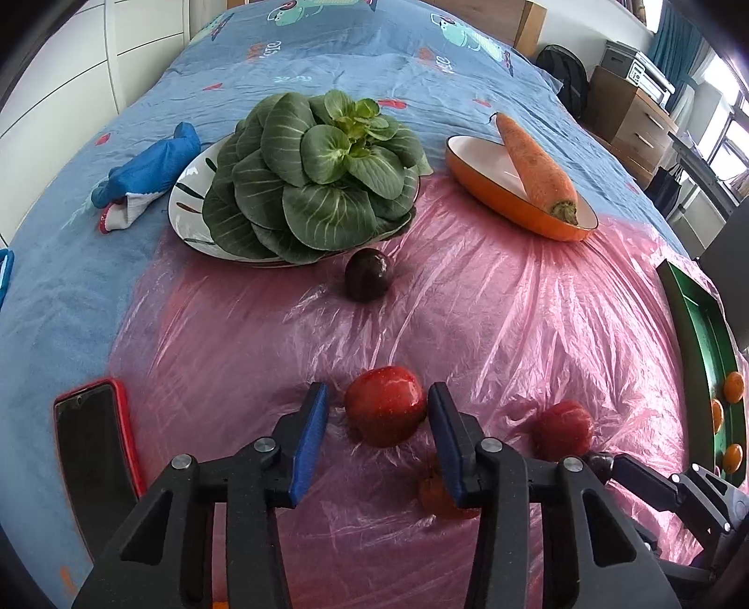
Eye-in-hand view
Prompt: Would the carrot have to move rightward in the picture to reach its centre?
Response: no

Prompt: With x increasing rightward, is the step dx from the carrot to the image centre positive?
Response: no

